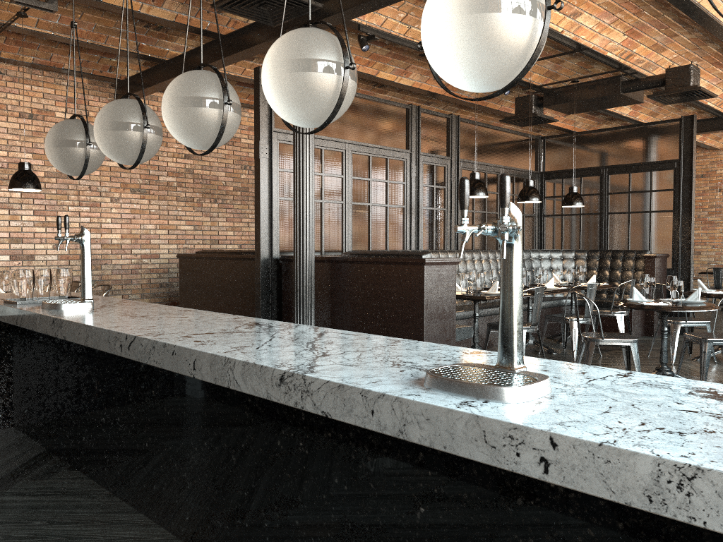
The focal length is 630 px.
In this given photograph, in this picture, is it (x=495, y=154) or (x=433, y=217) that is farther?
(x=495, y=154)

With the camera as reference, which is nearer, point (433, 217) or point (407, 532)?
point (407, 532)

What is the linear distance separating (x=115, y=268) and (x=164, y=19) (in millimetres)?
3921

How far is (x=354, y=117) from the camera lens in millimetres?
7409

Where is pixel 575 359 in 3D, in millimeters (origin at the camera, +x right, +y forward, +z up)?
(2338, 6853, -970)

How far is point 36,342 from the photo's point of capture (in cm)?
394

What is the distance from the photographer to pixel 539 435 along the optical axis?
1217 millimetres

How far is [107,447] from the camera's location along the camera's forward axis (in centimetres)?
319

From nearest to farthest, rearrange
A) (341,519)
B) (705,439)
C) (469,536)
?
1. (705,439)
2. (469,536)
3. (341,519)

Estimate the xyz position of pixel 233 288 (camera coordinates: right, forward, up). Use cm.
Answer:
(-148, 722, -20)

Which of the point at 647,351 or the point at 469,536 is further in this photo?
the point at 647,351

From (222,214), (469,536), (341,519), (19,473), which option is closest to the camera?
(469,536)

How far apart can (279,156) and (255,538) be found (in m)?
4.93

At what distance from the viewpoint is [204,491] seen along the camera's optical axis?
2.52 m

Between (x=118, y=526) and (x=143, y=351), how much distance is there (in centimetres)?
94

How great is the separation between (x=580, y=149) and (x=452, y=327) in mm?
5733

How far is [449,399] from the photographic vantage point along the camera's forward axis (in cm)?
145

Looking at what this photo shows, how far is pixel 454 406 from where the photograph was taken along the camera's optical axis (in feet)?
4.54

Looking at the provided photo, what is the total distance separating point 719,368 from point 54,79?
8640mm

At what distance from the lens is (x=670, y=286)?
209 inches

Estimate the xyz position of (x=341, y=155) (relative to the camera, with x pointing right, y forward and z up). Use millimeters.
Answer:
(-234, 7287, 1344)

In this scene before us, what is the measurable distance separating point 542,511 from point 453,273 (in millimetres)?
4063

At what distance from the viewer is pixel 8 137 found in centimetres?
783
